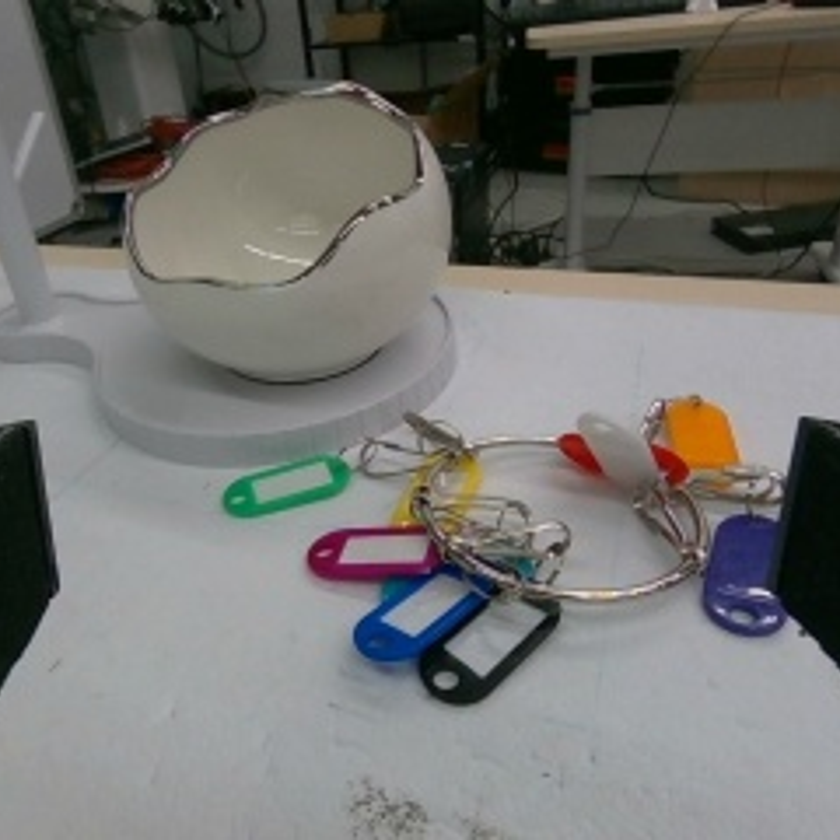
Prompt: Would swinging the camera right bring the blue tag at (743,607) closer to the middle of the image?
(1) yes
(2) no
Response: 1

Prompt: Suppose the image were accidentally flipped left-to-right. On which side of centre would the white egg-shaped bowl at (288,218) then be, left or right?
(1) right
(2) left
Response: 1

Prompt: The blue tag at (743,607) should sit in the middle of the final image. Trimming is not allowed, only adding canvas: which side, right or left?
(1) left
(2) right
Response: 2

